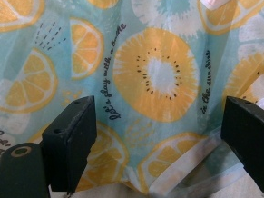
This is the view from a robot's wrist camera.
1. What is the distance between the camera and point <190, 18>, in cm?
9.3 centimeters
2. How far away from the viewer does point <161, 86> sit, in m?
0.093 meters
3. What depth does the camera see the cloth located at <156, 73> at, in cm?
9.3 centimeters
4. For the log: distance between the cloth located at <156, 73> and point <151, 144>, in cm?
3.4 centimeters
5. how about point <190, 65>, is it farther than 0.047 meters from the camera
Yes
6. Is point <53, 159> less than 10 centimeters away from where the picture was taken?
Yes
